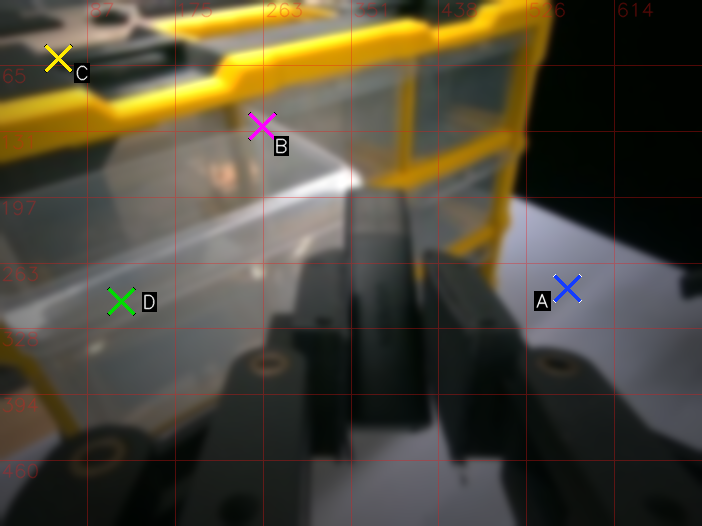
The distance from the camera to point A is 0.565 m.
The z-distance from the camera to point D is 0.129 m.
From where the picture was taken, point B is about 0.215 m away.
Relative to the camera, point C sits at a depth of 0.236 m.
